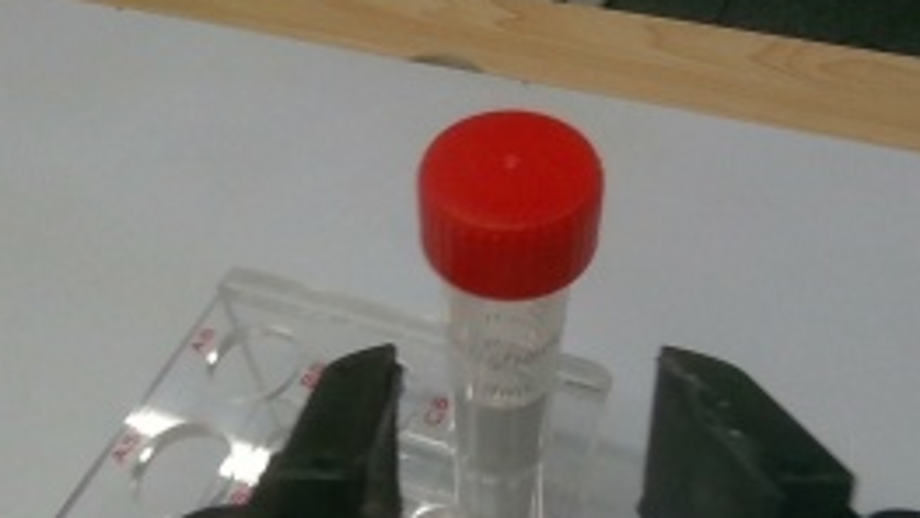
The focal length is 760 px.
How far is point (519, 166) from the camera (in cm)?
8.1
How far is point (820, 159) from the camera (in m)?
0.270
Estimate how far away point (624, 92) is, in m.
0.329
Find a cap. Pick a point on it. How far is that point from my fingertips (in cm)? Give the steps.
Where the fingertips would meet: at (510, 414), depth ≈ 11.2 cm
Cap: at (508, 166), depth ≈ 8.1 cm
Forward = object depth - fingertip depth = 8.1 - 11.2 = -3.1 cm
Right of the fingertips ≈ -0.3 cm
Down from the fingertips ≈ -2.8 cm
Straight-line distance = √(forward² + right² + down²) = √((-3.1)² + (-0.3)² + (-2.8)²) = 4.2 cm
